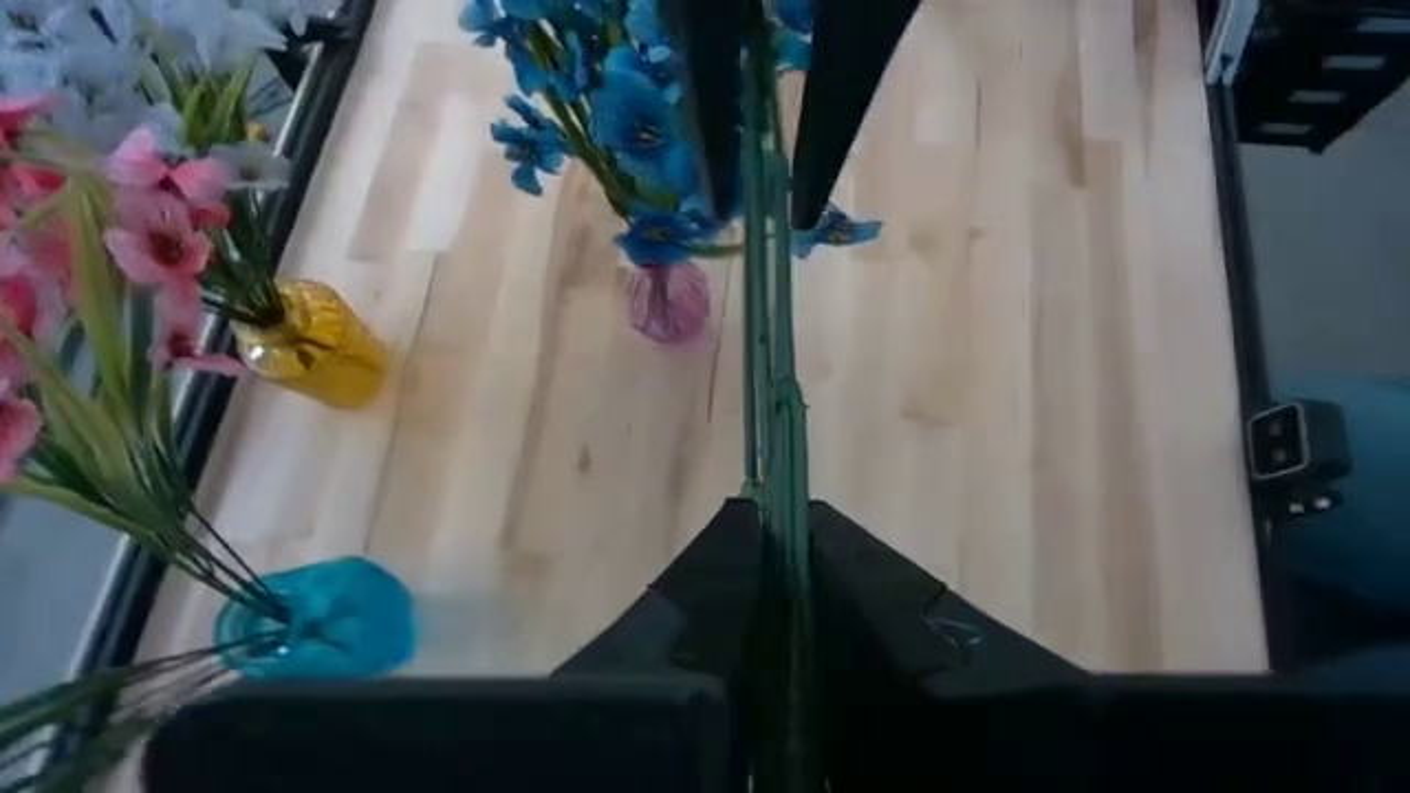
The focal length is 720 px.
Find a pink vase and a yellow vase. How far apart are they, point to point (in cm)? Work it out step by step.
Pink vase: at (668, 289), depth ≈ 46.7 cm
Yellow vase: at (316, 353), depth ≈ 46.4 cm
Gap in the image plane ≈ 23.5 cm
Depth gap = 46.7 − 46.4 = 0.3 cm
Distance = √(gap in the image plane² + depth gap²) = √(23.5² + 0.3²) = 23.5 cm
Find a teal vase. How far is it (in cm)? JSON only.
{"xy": [344, 637], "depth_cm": 39.0}
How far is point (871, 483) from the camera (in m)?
0.48
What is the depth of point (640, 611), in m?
0.07
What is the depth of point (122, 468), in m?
0.24
